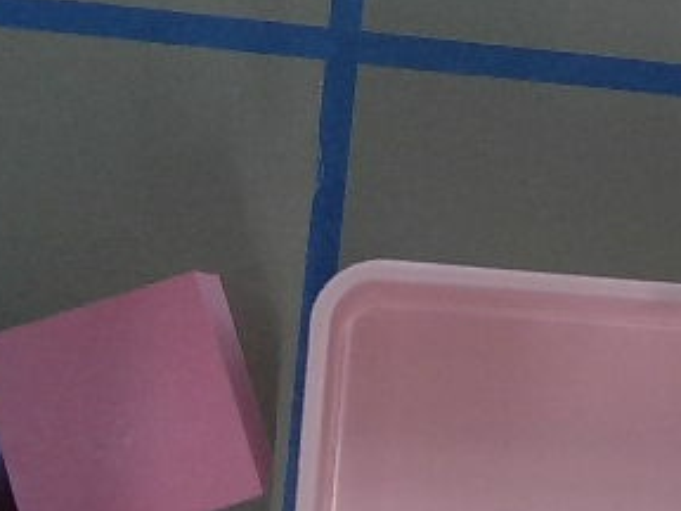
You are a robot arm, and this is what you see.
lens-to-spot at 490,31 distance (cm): 34.0
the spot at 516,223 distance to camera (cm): 34.0
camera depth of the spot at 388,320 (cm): 33.6
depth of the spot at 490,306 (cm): 32.3
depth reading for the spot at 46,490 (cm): 27.6
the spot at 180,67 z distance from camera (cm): 33.8
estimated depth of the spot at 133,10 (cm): 33.7
